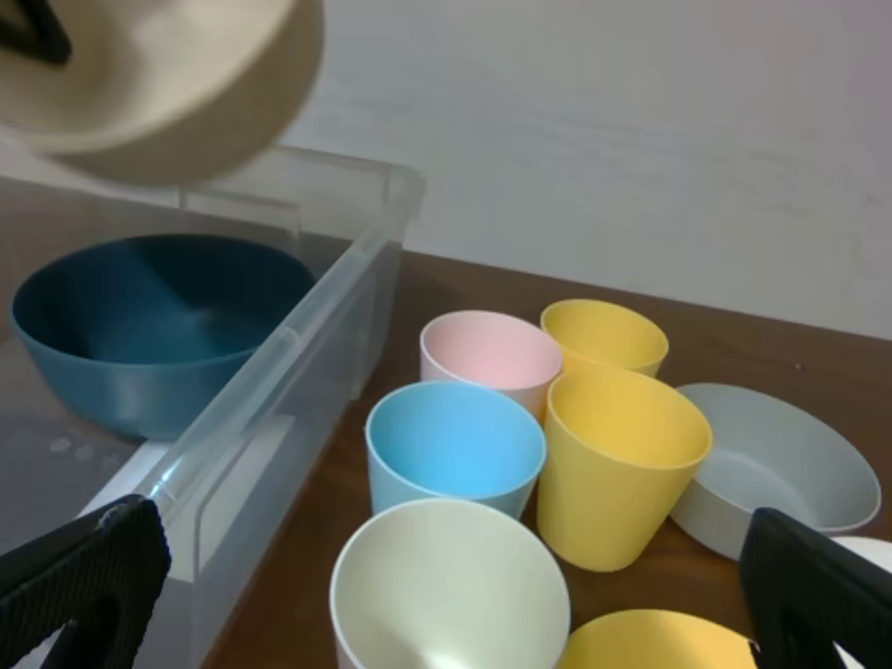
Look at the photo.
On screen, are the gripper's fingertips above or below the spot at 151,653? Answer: Above
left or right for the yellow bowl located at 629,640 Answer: Right
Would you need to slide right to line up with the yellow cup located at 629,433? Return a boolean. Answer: True
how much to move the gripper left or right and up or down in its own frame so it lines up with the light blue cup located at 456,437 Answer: Right 0.5 cm / down 9.9 cm
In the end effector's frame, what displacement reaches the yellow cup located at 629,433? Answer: Right 9.7 cm / down 11.2 cm / forward 19.9 cm
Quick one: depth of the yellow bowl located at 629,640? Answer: 22.9 cm
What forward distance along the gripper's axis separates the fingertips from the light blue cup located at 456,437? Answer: 17.6 cm
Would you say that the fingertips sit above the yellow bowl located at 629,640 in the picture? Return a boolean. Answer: True
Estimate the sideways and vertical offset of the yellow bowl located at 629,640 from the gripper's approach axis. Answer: Right 7.0 cm / down 13.1 cm
